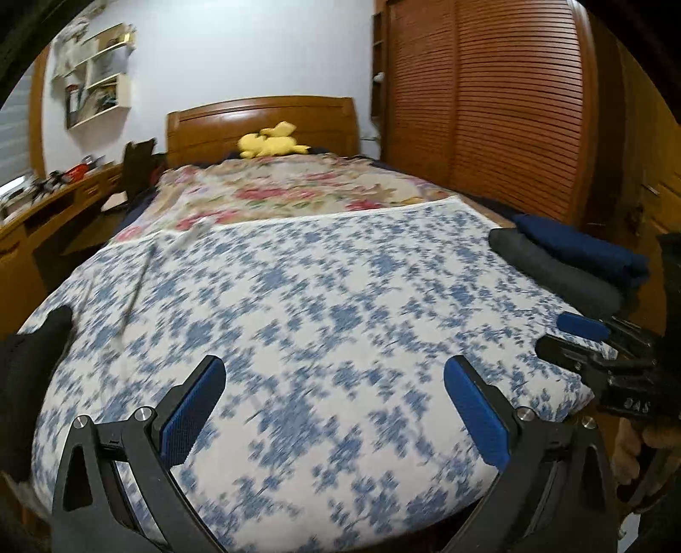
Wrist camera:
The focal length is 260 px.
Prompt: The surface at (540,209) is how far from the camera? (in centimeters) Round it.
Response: 69 centimeters

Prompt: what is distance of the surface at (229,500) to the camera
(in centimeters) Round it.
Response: 16 centimeters

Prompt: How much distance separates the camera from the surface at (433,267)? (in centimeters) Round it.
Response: 52 centimeters

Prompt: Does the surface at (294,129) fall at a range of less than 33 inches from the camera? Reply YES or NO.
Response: NO

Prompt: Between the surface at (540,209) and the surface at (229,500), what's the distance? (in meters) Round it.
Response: 1.08 meters

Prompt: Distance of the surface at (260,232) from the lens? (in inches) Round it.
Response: 26 inches

